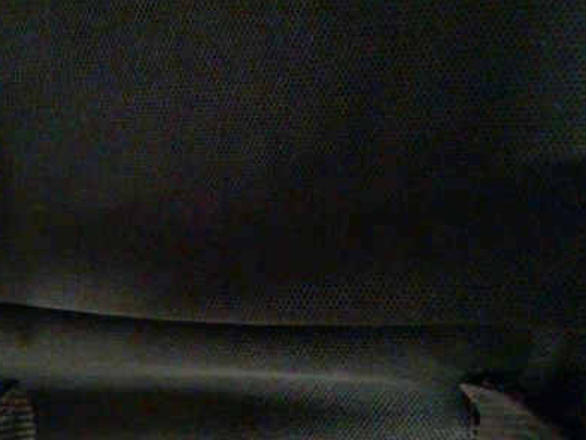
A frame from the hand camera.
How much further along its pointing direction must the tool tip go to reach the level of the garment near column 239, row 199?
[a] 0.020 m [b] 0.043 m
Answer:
a
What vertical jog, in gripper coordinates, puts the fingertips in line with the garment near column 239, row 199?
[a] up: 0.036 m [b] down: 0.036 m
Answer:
a
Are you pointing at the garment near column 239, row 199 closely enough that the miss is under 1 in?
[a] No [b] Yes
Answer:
a
